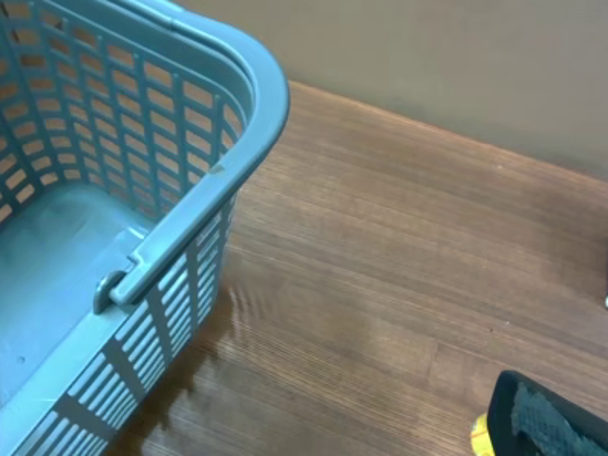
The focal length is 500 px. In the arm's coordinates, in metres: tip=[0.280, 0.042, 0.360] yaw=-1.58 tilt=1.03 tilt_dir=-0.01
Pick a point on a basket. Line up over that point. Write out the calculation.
Basket: at (19, 123)
Going straight down, the gripper lands: below the picture
Offset right in the picture ≈ -0.206 m
Offset up in the picture ≈ 0.303 m
Picture right, in the arm's axes = (cos(yaw), sin(yaw)) = (cos(-1.58), sin(-1.58)) = (-0.009, -1.000)
Picture up, in the arm's axes = (-sin(yaw), cos(yaw)) = (1.000, -0.009)
Move = offset right × picture right + offset up × picture up = -0.206 × (-0.009, -1.000) + 0.303 × (1.000, -0.009) = (0.305, 0.203) m
New position = tip + move = (0.280, 0.042) + (0.305, 0.203) = (0.585, 0.245) m
Distance to move = √(0.305² + 0.203²) = 0.366 m
Lined up before moving (within 0.02 m)? 0.366 ≥ 0.02, so no
